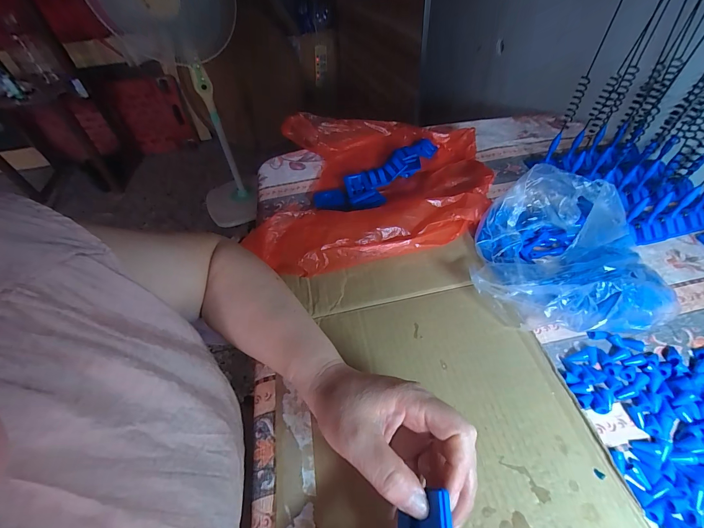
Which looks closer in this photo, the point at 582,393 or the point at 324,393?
the point at 324,393

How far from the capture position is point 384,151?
1.814 ft

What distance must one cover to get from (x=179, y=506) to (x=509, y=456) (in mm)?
231

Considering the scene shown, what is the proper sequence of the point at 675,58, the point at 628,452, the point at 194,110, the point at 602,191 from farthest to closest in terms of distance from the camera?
the point at 194,110 > the point at 675,58 > the point at 602,191 > the point at 628,452

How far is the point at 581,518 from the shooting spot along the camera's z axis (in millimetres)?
219

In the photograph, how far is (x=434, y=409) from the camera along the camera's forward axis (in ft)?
0.654

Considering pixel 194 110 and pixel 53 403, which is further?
pixel 194 110

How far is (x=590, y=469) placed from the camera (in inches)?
9.29

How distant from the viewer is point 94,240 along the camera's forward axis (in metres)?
0.221

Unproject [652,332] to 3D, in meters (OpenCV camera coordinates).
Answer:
(0.294, 0.066, 0.306)

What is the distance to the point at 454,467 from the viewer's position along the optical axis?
185 millimetres

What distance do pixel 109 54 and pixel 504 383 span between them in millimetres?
2825

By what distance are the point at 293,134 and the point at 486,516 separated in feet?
1.904

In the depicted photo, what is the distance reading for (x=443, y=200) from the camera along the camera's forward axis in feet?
1.322

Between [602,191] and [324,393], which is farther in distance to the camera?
[602,191]

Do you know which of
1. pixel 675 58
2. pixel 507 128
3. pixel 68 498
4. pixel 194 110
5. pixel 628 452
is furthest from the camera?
pixel 194 110

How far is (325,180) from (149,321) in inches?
13.56

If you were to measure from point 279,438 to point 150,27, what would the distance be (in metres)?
1.438

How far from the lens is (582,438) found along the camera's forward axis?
25.0 cm

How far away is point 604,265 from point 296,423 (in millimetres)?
337

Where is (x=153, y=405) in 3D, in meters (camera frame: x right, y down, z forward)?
(-0.123, 0.088, 0.204)

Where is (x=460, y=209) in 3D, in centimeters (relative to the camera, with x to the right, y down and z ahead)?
(13.2, -6.7, 38.4)

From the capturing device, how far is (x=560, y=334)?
312mm
